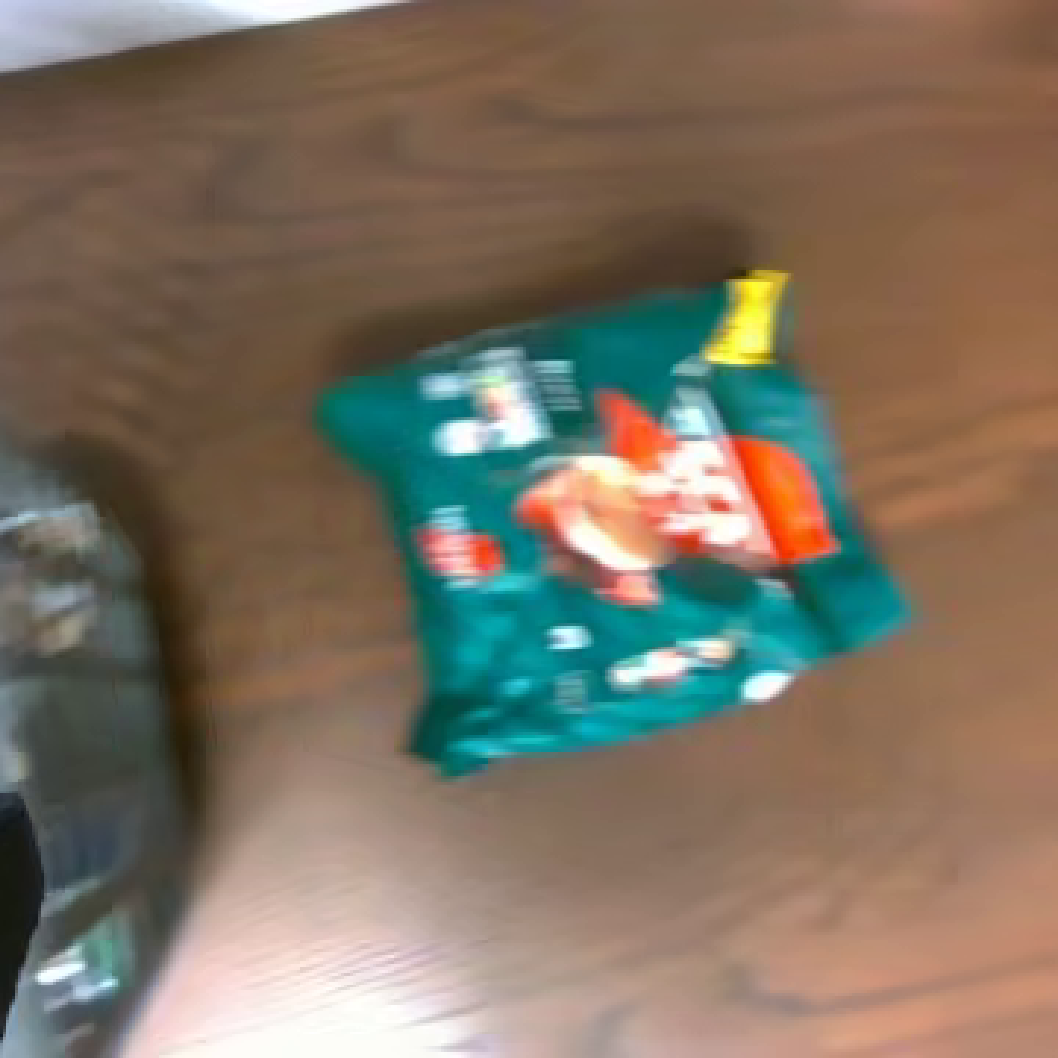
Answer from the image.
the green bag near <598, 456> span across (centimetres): 21.2
